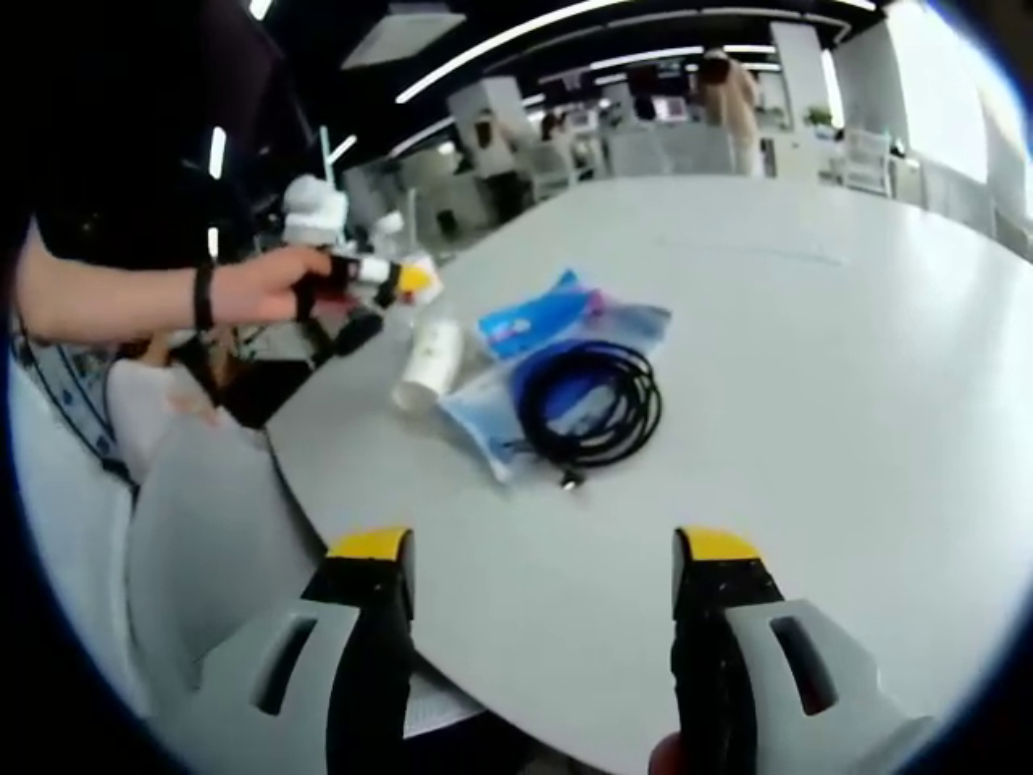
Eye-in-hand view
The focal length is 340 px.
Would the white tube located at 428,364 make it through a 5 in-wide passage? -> Yes.
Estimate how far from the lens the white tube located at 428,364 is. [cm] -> Approximately 30.3 cm.
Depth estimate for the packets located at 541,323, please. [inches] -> Looks like 13.6 in.
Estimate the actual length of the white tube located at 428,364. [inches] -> 3.9 in, roughly.
